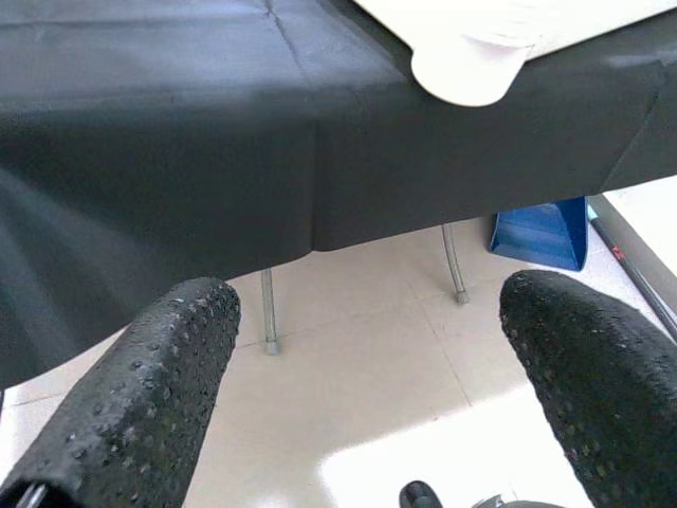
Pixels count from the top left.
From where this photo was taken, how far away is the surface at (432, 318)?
About 934 millimetres
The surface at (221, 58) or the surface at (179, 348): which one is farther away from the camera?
The surface at (221, 58)
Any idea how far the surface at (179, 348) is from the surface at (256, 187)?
About 169 millimetres
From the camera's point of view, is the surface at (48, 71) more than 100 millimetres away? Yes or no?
Yes
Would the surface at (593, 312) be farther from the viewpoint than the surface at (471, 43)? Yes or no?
No
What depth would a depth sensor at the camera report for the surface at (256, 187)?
About 229 millimetres
